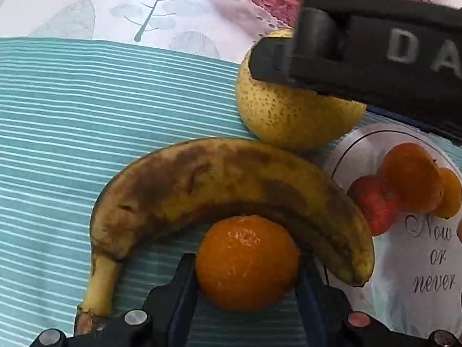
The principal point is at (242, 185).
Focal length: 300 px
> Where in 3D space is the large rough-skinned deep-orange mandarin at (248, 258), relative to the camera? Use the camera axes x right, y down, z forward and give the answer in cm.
(0.2, 2.5, 10.4)
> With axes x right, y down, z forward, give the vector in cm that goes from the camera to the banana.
(-1.1, -0.4, 11.7)
